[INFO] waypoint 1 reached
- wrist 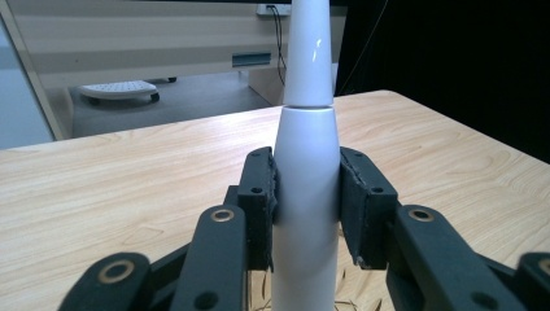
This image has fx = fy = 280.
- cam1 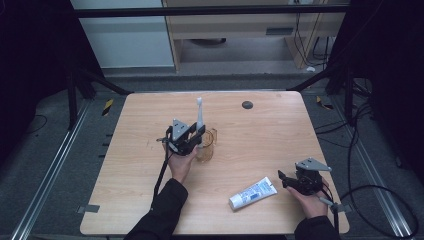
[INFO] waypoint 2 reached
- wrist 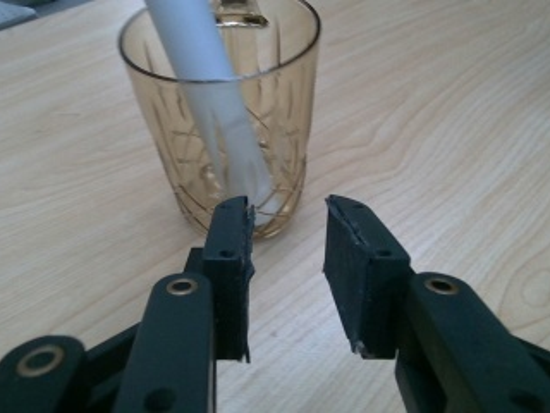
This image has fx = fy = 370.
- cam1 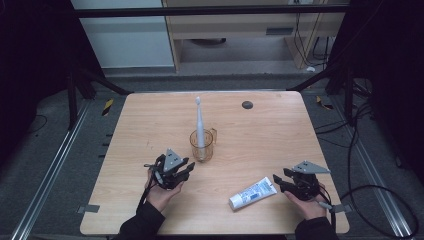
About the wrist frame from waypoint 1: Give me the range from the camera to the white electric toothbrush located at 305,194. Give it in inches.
3.5
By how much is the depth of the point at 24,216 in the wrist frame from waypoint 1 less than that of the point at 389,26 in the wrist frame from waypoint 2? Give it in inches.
4.2
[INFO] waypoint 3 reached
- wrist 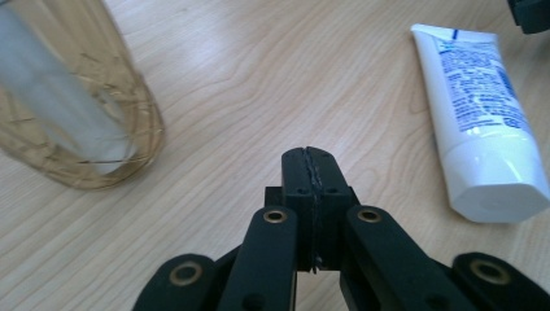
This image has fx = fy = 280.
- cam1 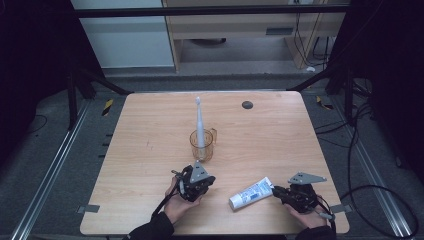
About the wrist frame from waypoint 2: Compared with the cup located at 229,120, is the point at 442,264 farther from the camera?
Yes
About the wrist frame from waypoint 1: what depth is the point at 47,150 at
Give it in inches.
12.4
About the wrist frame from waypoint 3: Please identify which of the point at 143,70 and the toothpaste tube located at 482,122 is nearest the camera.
toothpaste tube located at 482,122
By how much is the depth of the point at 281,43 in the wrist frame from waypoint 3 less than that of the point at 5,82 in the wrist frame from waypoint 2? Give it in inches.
2.8
